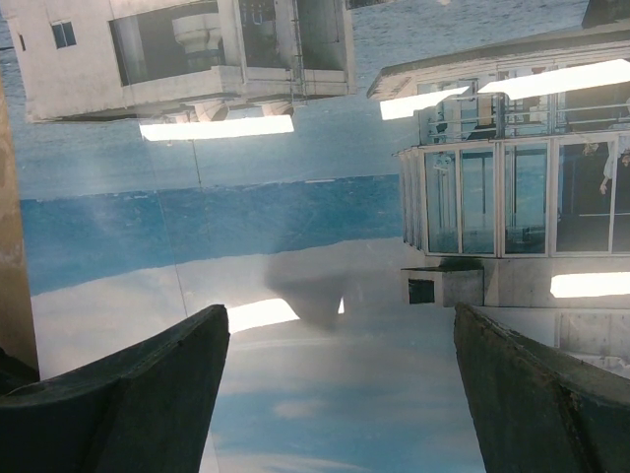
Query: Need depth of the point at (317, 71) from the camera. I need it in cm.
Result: 14.5
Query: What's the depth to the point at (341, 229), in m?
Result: 0.155
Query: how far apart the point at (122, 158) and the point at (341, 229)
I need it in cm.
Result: 9.4
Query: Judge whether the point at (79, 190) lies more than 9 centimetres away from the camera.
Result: Yep
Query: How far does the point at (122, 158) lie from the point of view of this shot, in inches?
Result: 7.0
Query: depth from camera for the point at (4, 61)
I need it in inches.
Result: 7.5
